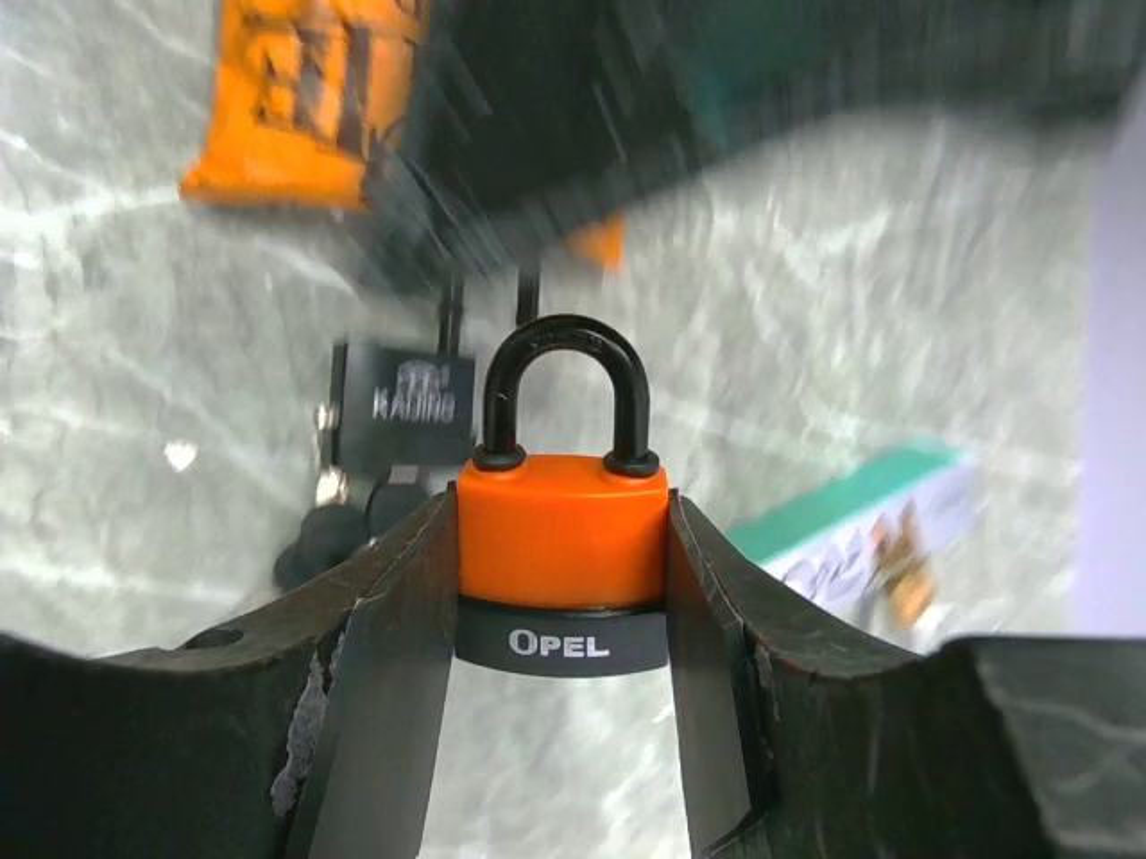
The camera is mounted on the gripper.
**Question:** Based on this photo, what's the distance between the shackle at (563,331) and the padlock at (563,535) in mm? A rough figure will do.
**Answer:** approximately 39 mm

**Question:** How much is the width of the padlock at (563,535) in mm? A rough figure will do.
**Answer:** approximately 41 mm

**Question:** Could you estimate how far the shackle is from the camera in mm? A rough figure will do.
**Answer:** approximately 136 mm

